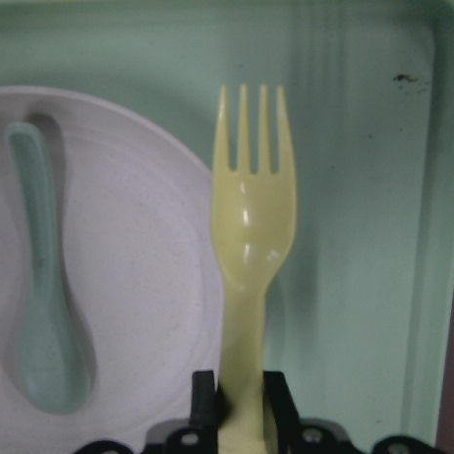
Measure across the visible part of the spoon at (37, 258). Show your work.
Actual size ≈ 14.8 cm
Opposite edges: (20, 122), (58, 413)
Size in the image = √((58 − 20)² + (413 − 122)²) = 293 px
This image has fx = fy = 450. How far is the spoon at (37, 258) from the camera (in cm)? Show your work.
Distance from the camera = focal length × actual size ÷ size in the image = 450 × 14.8 ÷ 293 = 22.7 cm
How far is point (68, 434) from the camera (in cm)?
24.3
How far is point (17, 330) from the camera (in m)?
0.227
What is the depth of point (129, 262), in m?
0.222
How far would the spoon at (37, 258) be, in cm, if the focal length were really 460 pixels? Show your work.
Distance from the camera = focal length × actual size ÷ size in the image = 460 × 14.8 ÷ 293 = 23.2 cm
